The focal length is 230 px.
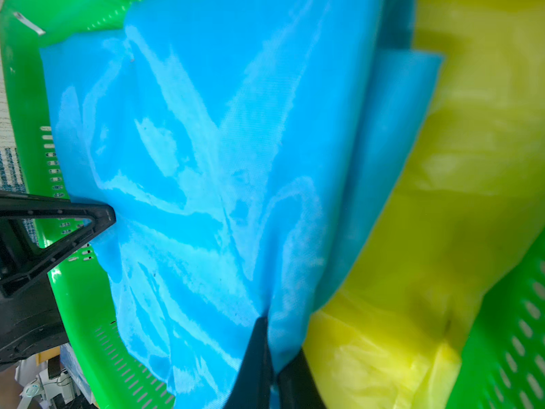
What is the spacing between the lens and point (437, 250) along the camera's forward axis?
0.09 meters

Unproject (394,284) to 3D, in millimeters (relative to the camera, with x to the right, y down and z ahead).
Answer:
(54, 33, 101)

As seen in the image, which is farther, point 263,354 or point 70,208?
point 70,208

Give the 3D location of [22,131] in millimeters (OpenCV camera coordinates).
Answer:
(-212, -57, 195)

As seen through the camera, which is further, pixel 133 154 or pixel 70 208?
pixel 70 208

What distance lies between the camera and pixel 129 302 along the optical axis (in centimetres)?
18.1

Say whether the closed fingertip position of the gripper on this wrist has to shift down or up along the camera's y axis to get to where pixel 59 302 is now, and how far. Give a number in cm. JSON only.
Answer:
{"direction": "down", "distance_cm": 3.8}

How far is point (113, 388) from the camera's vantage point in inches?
7.31

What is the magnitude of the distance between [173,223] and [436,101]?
0.12m

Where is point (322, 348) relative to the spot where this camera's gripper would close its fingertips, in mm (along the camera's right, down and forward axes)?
(23, 16, 18)

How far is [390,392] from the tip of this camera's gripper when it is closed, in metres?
0.06

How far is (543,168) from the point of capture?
70 millimetres

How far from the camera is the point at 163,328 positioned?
156mm

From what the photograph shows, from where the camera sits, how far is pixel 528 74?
0.06 meters

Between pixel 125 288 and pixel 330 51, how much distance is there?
0.672ft

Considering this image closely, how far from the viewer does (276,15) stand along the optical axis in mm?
66

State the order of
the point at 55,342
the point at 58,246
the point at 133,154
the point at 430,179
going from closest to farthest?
the point at 430,179, the point at 133,154, the point at 58,246, the point at 55,342

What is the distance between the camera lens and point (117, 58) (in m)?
0.13

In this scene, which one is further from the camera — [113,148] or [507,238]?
[113,148]

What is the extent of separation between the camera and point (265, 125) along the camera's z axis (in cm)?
7.5

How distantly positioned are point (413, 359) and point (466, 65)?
0.363 feet

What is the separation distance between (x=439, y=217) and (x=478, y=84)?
0.04 metres

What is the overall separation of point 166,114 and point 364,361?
0.469 ft

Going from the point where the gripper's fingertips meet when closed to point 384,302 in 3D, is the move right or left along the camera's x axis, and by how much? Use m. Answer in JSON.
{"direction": "right", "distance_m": 0.050}

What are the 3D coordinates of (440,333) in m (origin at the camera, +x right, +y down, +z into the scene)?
(0.073, 0.052, 0.099)

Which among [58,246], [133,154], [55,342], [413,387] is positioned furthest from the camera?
[55,342]

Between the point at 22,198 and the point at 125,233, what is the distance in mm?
62
